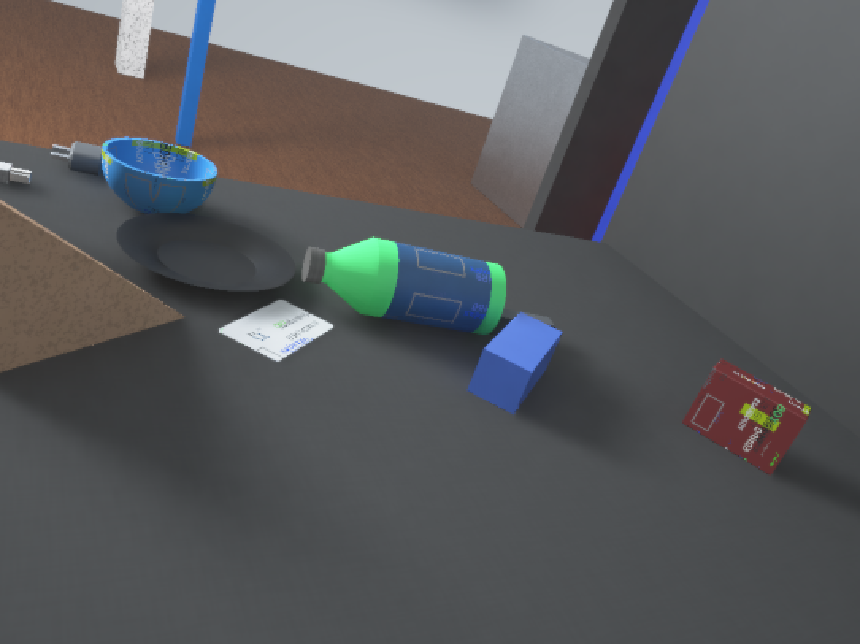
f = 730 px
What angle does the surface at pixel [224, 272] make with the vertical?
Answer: 90 deg
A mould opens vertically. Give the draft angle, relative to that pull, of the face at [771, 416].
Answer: 0 deg
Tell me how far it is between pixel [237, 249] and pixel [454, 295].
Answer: 8.1 inches
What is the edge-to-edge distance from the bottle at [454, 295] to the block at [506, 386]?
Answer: 0.5 inches
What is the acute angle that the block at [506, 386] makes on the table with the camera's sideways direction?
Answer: 66 deg
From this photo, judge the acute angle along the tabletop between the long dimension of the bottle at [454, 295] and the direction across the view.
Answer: 14 deg
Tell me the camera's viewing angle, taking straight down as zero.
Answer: 65 deg
